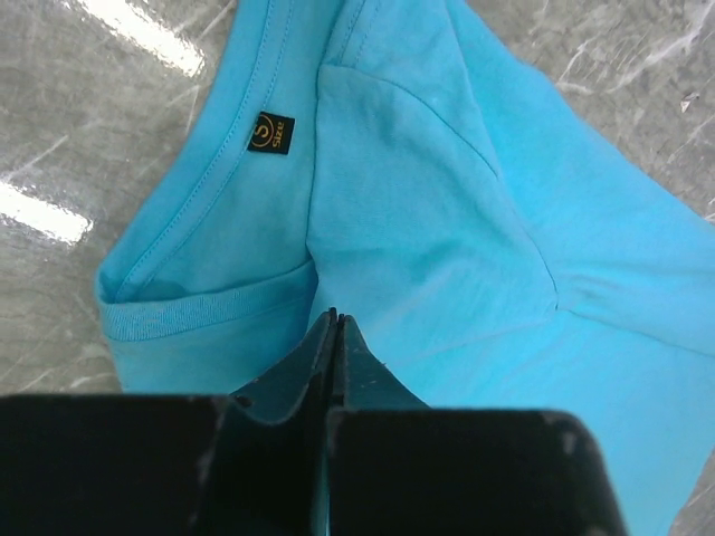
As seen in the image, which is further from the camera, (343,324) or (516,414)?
(343,324)

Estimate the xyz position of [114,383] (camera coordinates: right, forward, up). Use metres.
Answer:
(-0.110, 0.197, -0.051)

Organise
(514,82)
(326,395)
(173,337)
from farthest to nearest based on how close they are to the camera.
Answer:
(514,82), (173,337), (326,395)

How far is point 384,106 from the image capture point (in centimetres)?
19.7

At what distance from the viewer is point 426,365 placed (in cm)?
26.6

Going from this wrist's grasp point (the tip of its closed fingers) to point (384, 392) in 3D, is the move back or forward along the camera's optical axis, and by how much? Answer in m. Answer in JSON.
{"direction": "back", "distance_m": 0.067}

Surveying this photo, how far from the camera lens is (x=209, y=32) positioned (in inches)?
6.66

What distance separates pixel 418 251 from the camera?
231 mm

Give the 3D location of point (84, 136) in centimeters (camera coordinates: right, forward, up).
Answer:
(-10.2, 16.3, 5.1)

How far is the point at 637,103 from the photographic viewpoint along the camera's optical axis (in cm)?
27.8

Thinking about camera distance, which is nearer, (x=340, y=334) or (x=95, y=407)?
(x=95, y=407)

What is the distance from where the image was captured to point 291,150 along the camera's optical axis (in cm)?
19.3

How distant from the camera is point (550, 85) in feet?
0.771

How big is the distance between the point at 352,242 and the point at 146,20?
12.3 cm

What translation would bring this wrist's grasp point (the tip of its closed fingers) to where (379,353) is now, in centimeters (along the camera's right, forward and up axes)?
(1.8, 8.6, -2.7)

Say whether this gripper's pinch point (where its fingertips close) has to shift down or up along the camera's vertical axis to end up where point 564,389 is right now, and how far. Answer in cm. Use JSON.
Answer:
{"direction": "down", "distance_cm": 7.5}

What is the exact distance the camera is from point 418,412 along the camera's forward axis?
0.033 meters

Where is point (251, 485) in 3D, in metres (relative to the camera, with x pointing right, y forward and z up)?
(-0.011, 0.048, -0.023)

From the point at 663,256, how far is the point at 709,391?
0.222m

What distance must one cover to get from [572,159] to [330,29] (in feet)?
0.524

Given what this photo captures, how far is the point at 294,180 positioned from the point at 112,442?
17.5 centimetres

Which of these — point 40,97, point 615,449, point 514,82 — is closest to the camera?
point 40,97

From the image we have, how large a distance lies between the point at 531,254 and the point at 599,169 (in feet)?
0.246

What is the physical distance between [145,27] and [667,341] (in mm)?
443

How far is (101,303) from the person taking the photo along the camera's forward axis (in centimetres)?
17.0

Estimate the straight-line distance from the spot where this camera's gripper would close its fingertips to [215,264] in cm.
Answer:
7.6
